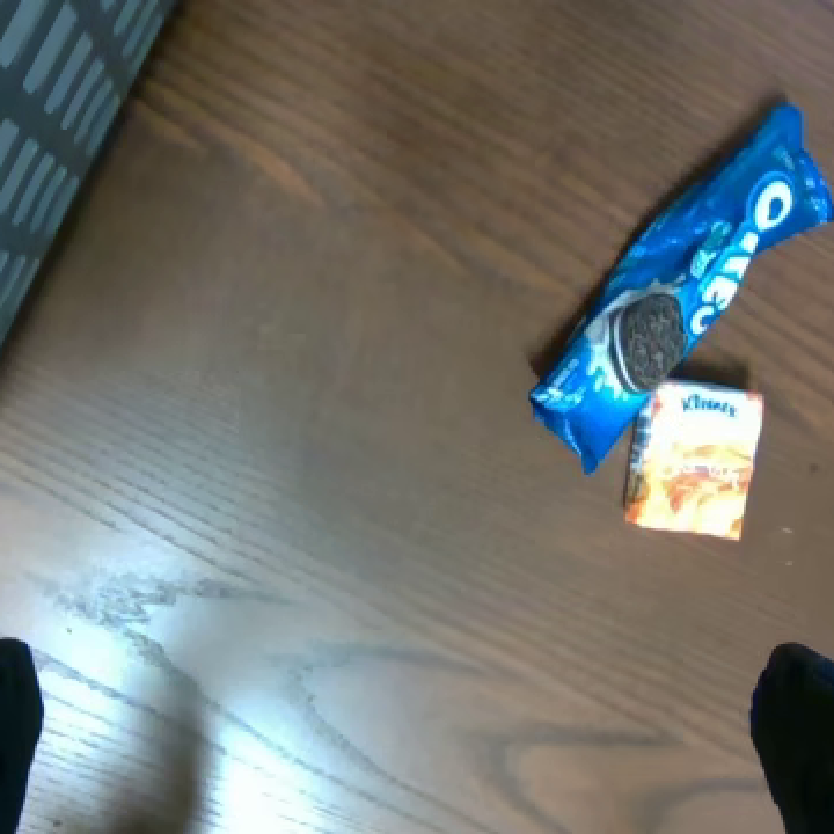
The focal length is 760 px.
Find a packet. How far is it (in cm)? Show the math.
Position in the image: (761, 205)
Edges: (547, 425), (804, 156)
Size in pixels = sqrt((804 - 547)**2 + (425 - 156)**2) = 372 px
True size ~ 17.5 cm
Distance = focal length * true size / size in pixels = 760 * 17.5 / 372 = 35.8 cm
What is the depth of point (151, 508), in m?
0.360
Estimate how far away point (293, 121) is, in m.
0.351
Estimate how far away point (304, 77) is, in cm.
35.0
